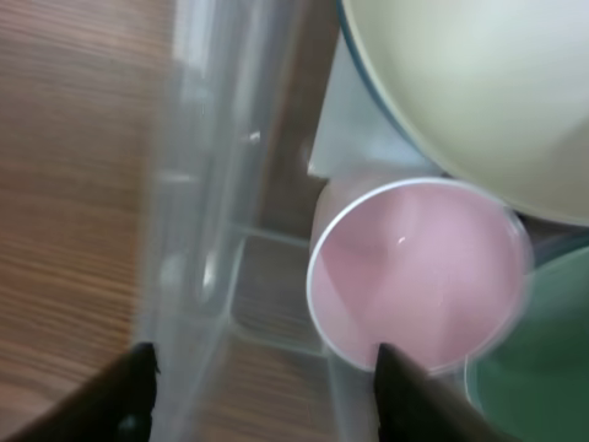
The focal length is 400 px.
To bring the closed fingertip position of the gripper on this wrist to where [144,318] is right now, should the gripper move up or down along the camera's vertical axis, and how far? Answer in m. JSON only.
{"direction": "down", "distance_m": 0.031}

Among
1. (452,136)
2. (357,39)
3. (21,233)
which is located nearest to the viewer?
(357,39)

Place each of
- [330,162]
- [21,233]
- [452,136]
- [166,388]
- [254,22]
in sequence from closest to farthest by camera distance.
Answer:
[452,136]
[254,22]
[330,162]
[21,233]
[166,388]

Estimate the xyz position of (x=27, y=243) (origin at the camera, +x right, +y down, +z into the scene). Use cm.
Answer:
(-17.0, 1.4, 24.2)

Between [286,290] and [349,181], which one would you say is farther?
[286,290]

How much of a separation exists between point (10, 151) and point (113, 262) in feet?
0.289

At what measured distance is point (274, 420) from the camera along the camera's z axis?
0.282 meters

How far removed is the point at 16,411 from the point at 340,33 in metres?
0.349

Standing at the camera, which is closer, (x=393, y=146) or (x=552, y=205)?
(x=552, y=205)

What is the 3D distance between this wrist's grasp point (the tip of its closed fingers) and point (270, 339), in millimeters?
169

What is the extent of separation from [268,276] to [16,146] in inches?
6.57

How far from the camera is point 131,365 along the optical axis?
0.077m

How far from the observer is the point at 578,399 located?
0.767 feet

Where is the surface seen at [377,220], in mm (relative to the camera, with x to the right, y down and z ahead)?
(43, 0, 213)

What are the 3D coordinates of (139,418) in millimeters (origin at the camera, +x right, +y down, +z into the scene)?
(-33, 42, 82)

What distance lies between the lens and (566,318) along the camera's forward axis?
9.27 inches

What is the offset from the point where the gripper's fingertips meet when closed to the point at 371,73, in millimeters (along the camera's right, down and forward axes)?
(32, -82, 37)

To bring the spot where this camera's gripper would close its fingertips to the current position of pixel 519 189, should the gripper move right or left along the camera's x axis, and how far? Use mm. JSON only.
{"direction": "right", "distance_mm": 90}

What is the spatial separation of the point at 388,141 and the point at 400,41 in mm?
51

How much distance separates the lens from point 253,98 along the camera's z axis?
0.209 meters

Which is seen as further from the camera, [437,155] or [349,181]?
[349,181]

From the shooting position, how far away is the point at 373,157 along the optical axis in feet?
0.710

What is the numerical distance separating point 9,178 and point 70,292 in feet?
0.265

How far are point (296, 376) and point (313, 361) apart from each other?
0.017 meters

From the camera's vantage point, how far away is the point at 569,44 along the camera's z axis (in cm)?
17.9

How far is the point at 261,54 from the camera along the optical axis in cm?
20.2

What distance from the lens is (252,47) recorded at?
0.658 feet
